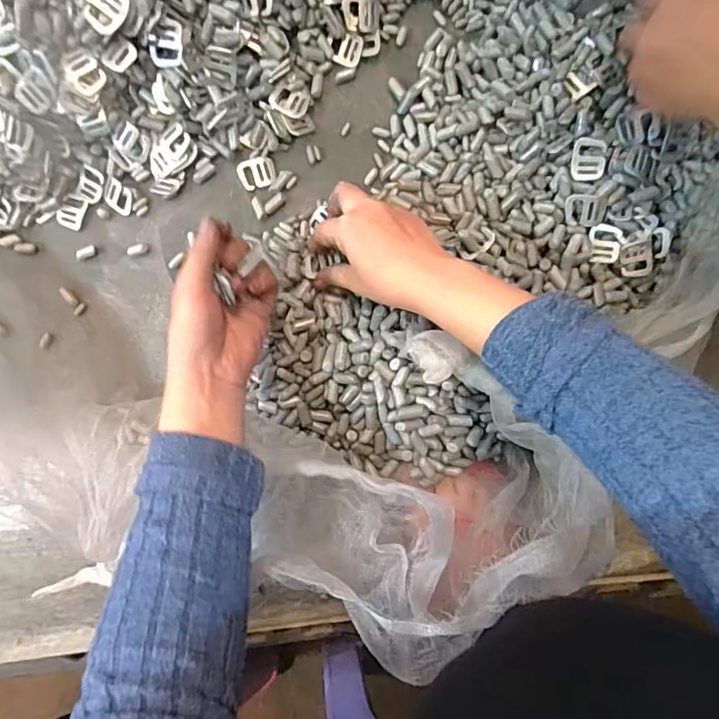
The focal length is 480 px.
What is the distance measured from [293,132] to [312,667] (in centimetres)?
64.2

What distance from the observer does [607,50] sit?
39.9cm

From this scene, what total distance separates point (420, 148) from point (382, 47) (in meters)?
0.10

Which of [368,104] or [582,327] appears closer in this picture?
[582,327]

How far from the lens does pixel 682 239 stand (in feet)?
1.37

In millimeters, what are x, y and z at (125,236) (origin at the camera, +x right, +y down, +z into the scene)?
(-220, -116, 451)

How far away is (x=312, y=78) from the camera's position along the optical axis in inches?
16.88

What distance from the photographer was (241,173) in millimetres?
439

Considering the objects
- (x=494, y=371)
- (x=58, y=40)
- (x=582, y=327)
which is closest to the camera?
(x=582, y=327)

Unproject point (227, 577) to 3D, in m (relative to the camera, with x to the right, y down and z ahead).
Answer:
(-0.081, 0.134, 0.294)

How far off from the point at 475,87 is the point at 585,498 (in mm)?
355

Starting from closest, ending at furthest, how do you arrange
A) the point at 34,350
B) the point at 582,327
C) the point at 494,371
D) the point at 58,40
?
the point at 582,327
the point at 494,371
the point at 58,40
the point at 34,350

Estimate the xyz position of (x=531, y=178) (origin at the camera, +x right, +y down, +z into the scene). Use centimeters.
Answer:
(15.0, -15.8, 41.7)

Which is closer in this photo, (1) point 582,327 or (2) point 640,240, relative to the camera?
(1) point 582,327

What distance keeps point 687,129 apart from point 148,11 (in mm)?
431

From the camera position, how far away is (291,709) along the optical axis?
620 millimetres

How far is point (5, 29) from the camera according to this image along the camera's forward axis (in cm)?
37.6

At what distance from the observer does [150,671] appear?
0.25 metres

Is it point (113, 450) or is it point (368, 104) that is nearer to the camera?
point (113, 450)

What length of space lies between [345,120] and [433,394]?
0.860 feet

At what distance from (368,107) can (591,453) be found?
1.159 feet

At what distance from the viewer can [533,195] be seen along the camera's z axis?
0.42 m

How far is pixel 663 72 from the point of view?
0.33m
